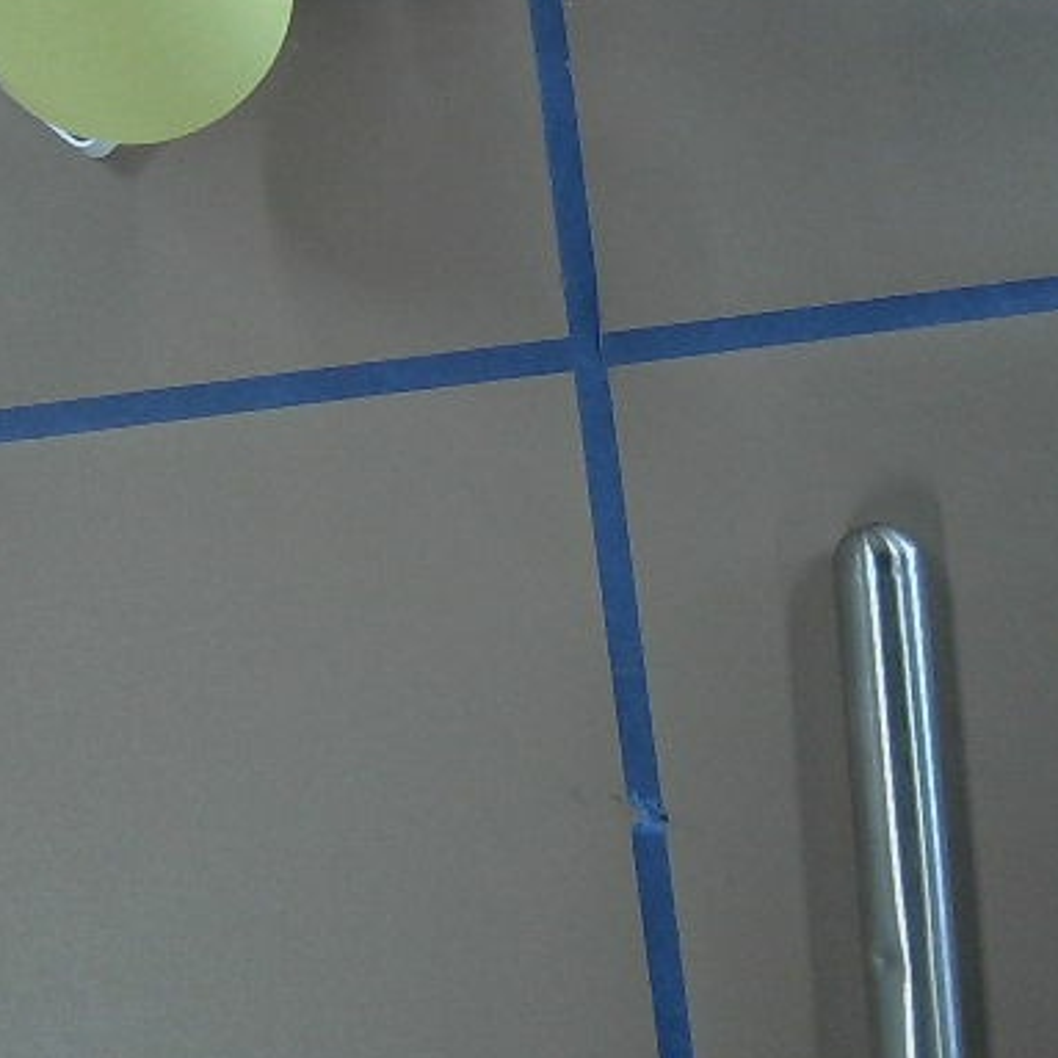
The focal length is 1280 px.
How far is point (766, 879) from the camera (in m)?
0.37
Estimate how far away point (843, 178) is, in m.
0.37
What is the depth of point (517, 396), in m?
0.37
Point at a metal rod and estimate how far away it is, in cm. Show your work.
Location: (882, 587)
Edges: (858, 824), (946, 816)
Span in the image = sqrt((946 - 858)^2 + (824 - 816)^2) = 88 px
Real span: about 2.4 cm
Depth = focal length * real span / span in the image = 1280 * 2.4 / 88 = 34.9 cm
